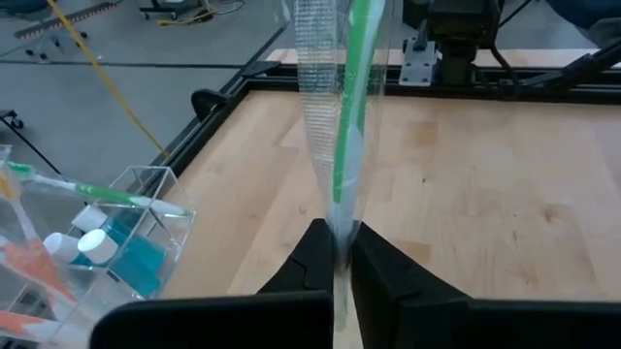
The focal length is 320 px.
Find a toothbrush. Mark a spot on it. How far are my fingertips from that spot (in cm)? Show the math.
Where the fingertips would meet: at (342, 232), depth ≈ 11.0 cm
Toothbrush: at (24, 171), depth ≈ 25.7 cm
Forward = object depth - fingertip depth = 25.7 - 11.0 = 14.7 cm
Right of the fingertips ≈ -24.8 cm
Down from the fingertips ≈ -2.5 cm
Distance = √(forward² + right² + down²) = √(14.7² + (-24.8)² + (-2.5)²) = 28.9 cm
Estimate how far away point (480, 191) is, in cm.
35.7
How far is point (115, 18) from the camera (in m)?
4.148
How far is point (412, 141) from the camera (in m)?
0.434
